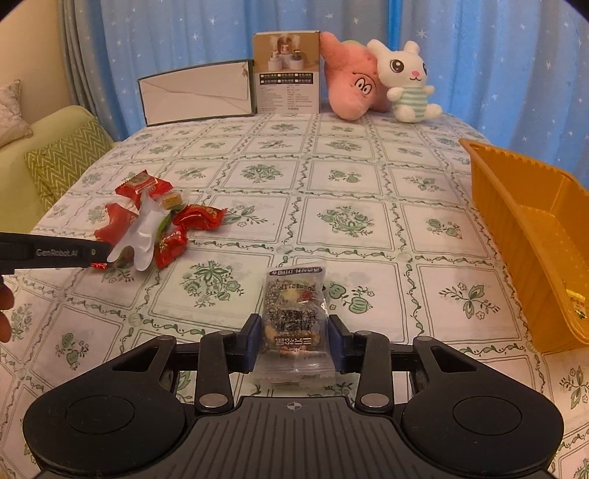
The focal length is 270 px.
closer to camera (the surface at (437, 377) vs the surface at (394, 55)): the surface at (437, 377)
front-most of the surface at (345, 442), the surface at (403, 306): the surface at (345, 442)
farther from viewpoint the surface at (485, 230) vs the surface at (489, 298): the surface at (485, 230)
